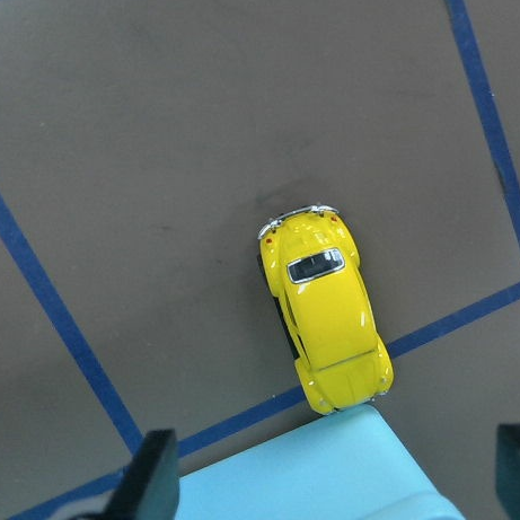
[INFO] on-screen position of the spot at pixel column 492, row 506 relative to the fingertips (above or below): below
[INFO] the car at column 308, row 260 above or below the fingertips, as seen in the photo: above
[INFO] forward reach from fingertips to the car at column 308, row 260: 8 centimeters
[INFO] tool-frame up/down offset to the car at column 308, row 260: 5 centimeters up
